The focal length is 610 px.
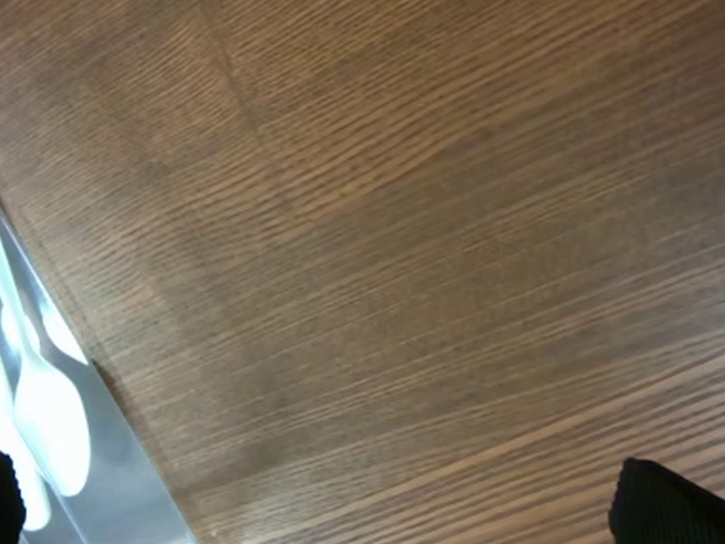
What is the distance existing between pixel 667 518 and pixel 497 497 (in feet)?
0.64

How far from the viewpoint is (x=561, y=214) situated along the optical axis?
0.24 meters

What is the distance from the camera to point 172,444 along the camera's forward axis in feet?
0.92

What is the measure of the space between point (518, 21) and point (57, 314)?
0.23 metres

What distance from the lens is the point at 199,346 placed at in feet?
0.89

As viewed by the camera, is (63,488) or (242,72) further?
(63,488)

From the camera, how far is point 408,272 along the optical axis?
0.26m

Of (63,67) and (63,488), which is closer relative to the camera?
(63,67)

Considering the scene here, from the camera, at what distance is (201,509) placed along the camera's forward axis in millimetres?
285

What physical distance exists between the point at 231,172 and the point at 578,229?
0.14 m

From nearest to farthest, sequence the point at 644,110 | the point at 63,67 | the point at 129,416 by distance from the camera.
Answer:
the point at 644,110, the point at 63,67, the point at 129,416

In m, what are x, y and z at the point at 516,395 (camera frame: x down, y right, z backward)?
(0.051, 0.063, -0.259)

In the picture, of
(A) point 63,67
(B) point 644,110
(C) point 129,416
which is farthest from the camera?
(C) point 129,416

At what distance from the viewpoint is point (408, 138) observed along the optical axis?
246 millimetres

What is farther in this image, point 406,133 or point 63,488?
point 63,488

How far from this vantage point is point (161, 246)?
26.5 cm

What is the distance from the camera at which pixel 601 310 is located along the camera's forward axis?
0.25 m

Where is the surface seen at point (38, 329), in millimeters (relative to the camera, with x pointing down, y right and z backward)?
(27, -152, -276)

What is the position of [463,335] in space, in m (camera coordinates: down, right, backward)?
(0.026, 0.041, -0.257)

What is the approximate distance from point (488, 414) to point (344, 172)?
117 mm

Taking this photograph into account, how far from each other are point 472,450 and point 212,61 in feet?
0.65

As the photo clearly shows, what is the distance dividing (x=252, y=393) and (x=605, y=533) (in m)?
0.16

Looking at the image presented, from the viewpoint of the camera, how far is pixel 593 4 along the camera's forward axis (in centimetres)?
23.0
